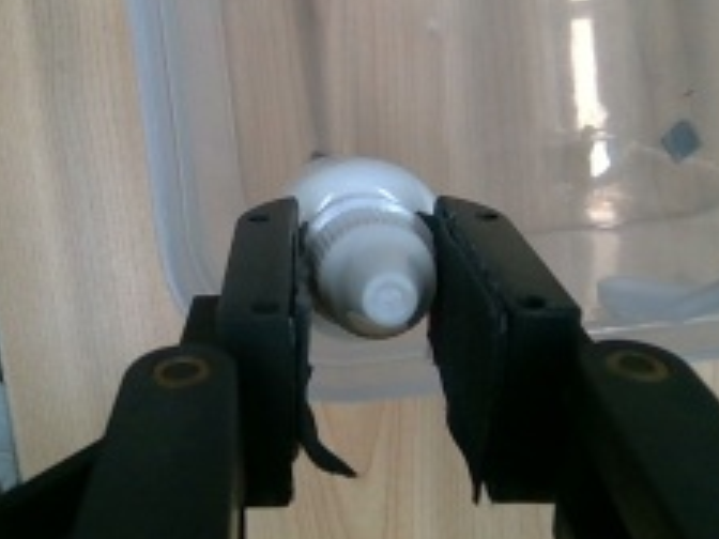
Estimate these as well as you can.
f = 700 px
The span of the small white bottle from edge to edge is 1.7 centimeters.
